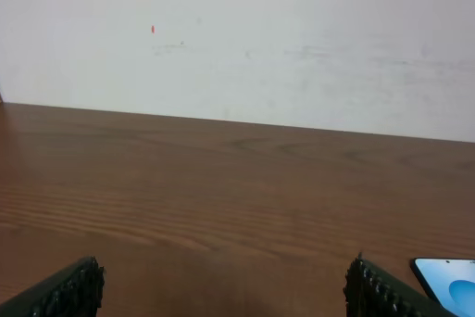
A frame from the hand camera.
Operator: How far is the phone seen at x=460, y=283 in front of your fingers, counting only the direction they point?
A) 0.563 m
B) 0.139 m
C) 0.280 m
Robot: B
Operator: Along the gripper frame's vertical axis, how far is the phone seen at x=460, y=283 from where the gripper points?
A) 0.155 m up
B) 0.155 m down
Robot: B
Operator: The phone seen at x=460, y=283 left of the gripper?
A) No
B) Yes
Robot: A
